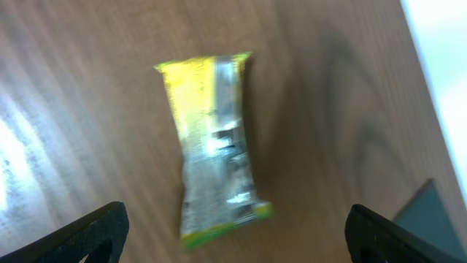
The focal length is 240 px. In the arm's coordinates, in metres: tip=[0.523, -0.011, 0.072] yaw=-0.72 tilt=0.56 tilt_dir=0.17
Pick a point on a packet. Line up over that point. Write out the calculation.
Packet: pixel (222, 205)
Going straight down, the gripper lands at: (203, 185)
Offset right in the image ~ 0.011 m
Offset up in the image ~ -0.013 m
Image right, in the arm's axes = (cos(yaw), sin(yaw)) = (cos(-0.72), sin(-0.72)) = (0.752, -0.659)
Image up, in the arm's axes = (-sin(yaw), cos(yaw)) = (0.659, 0.752)
Move = offset right * image right + offset up * image up = 0.011 * (0.752, -0.659) + (-0.013) * (0.659, 0.752) = (0.000, -0.017) m
New position = tip + move = (0.523, -0.011) + (0.000, -0.017) = (0.523, -0.028) m
Distance to move = sqrt(0.000**2 + (-0.017)**2) = 0.017 m
Lined up already (within 0.02 m)? 0.017 < 0.02, so yes
